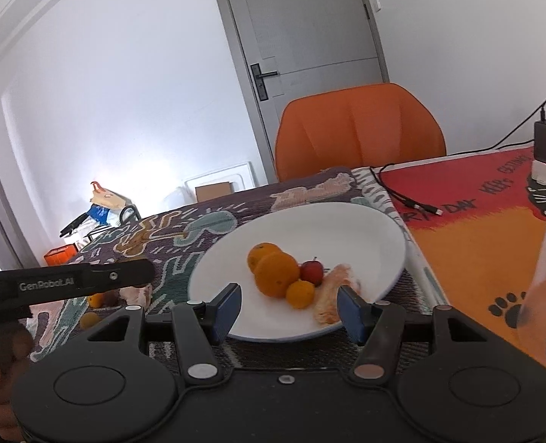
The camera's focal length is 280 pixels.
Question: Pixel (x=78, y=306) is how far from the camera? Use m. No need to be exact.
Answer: The camera is 0.34 meters from pixel (x=78, y=306).

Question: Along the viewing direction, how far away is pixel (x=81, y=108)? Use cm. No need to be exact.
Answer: Around 164 centimeters.

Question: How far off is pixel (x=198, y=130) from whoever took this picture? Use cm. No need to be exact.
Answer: Around 171 centimeters.

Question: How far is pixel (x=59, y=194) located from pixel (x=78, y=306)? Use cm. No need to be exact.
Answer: Around 228 centimeters.

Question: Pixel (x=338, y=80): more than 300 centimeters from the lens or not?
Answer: Nope.

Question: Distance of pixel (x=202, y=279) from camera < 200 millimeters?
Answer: Nope.

